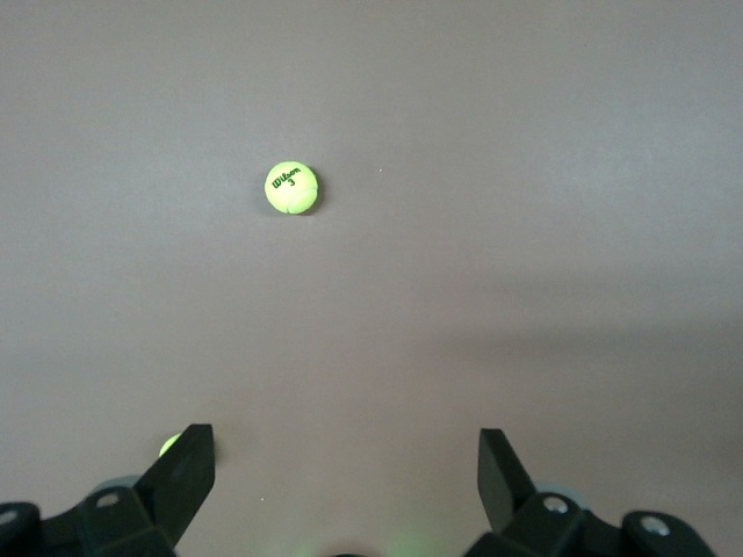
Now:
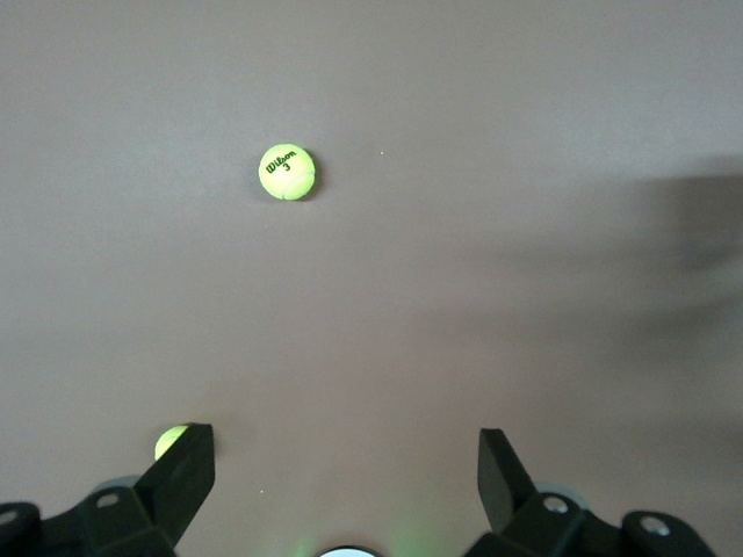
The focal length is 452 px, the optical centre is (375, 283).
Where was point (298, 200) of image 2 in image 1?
[302, 214]
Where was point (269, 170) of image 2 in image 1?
[275, 185]
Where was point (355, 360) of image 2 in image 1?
[355, 367]
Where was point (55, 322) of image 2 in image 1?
[64, 330]
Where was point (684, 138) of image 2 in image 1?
[662, 157]
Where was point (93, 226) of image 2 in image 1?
[105, 239]
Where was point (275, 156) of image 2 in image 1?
[281, 172]
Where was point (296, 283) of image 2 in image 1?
[299, 293]
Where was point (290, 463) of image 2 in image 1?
[291, 470]
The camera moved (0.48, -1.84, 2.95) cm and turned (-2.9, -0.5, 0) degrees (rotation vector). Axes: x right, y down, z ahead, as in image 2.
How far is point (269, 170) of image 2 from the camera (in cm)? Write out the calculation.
In image 1: (275, 185)
Lens distortion: small
Without the rotation = (275, 185) rotated by (2.9, 0.5, 0) degrees = (278, 161)
Parallax in x = 278 - 269 = 9 px, too small to triangulate
Depth by eye ≈ 54.3 cm
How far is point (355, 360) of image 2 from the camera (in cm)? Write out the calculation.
In image 1: (355, 367)
Lens distortion: small
Without the rotation = (355, 367) rotated by (2.9, 0.5, 0) degrees = (359, 344)
Parallax in y = 344 - 360 = -16 px
Pixels from centre = 344 - 283 = 61 px
Depth = (focal length * move down - pixels from centre * move ahead) / parallax = (452 * (-1.84) - 61 * 2.95) / (-16) = (-831.68 - 179.95) / (-16) = -1011.63 / (-16) = 63.2 cm
